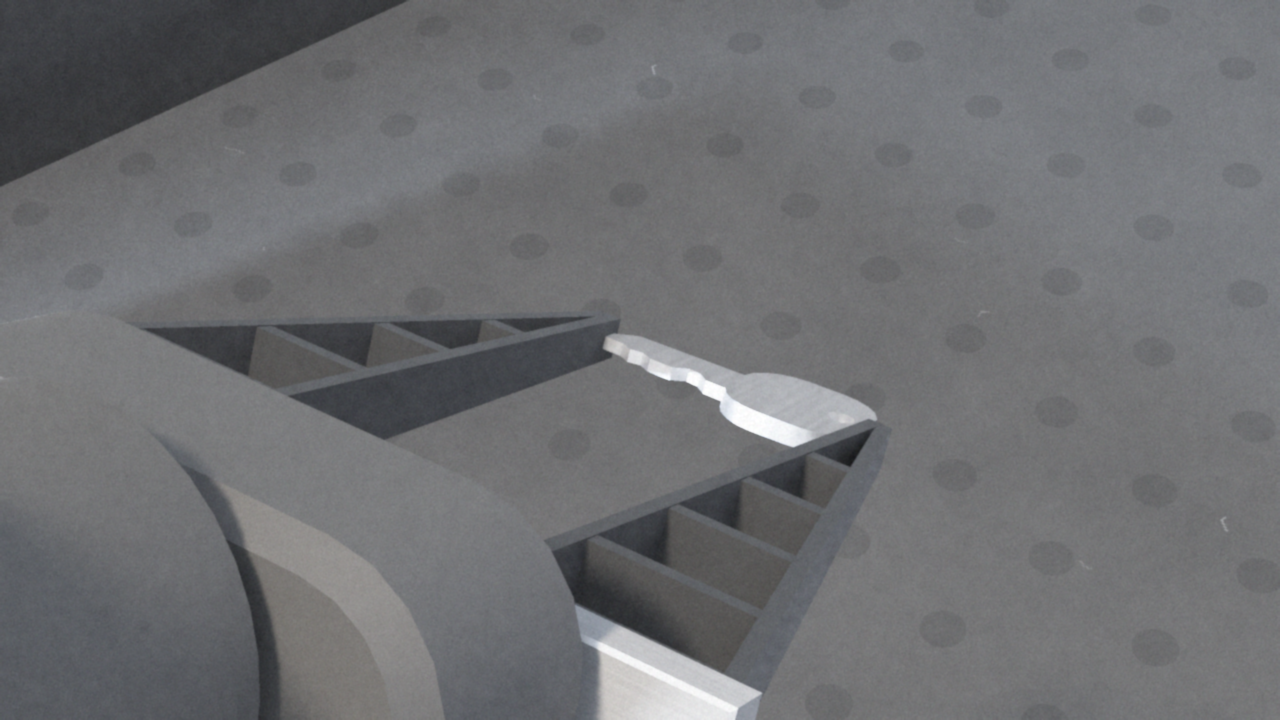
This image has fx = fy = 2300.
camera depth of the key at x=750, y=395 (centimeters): 32
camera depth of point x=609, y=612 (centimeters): 25
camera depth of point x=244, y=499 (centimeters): 21
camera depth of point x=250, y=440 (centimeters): 22
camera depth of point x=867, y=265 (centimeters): 73
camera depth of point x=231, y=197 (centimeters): 77
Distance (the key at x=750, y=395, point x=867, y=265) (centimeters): 41
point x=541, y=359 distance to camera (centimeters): 32
